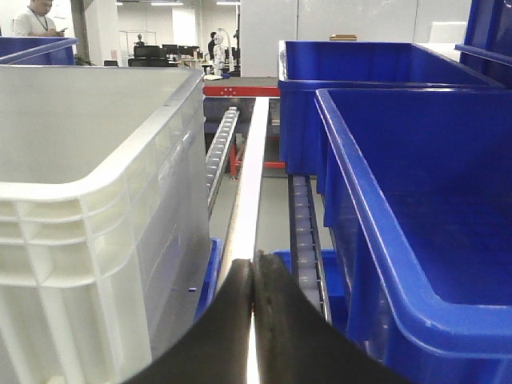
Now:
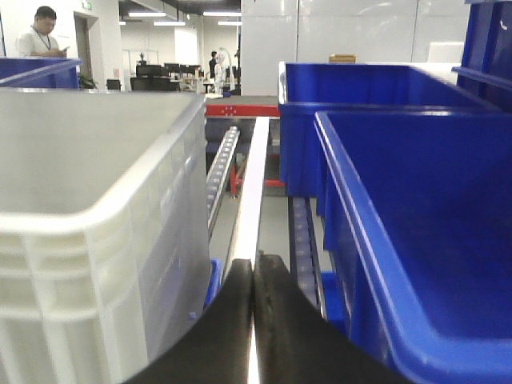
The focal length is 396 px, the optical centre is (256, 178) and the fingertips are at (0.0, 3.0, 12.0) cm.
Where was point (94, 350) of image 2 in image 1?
[92, 317]
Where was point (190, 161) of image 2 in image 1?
[188, 137]
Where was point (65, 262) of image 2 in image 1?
[60, 229]
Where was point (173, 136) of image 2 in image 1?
[170, 109]
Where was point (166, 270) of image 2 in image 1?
[166, 247]
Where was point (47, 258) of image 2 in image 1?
[42, 226]
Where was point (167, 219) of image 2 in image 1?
[165, 193]
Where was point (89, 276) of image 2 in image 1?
[85, 244]
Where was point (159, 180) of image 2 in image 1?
[156, 152]
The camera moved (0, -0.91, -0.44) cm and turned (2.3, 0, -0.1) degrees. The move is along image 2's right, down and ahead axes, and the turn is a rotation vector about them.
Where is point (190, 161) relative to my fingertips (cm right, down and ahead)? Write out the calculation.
In image 1: (188, 137)
Lens distortion: small
Corrected for the turn = (188, 137) rotated by (-2.3, 0, 0.1) degrees = (188, 153)
Parallax in y = 153 - 161 = -8 px, too small to triangulate
Estimated depth ~ 35.0 cm
Right of the camera = (x - centre x) * depth / focal length = (190 - 256) * 35.0 / 396 = -5.8 cm
Down from the camera = (y - centre y) * depth / focal length = (161 - 178) * 35.0 / 396 = -1.5 cm
Offset = (right, down, depth) - fingertips = (-5.8, -1.5, 35.0) - (0.0, 3.0, 12.0) = (-5.8, -4.5, 23.0) cm
Is that point where the fingertips would close? no
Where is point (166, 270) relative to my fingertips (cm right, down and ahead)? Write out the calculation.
In image 1: (166, 247)
Lens distortion: small
Corrected for the turn = (166, 247) rotated by (-2.3, 0, 0.1) degrees = (165, 263)
Parallax in y = 263 - 270 = -7 px, too small to triangulate
Estimated depth ~ 29.3 cm
Right of the camera = (x - centre x) * depth / focal length = (166 - 256) * 29.3 / 396 = -6.7 cm
Down from the camera = (y - centre y) * depth / focal length = (270 - 178) * 29.3 / 396 = 6.8 cm
Offset = (right, down, depth) - fingertips = (-6.7, 6.8, 29.3) - (0.0, 3.0, 12.0) = (-6.7, 3.8, 17.3) cm
Is that point where the fingertips would close? no
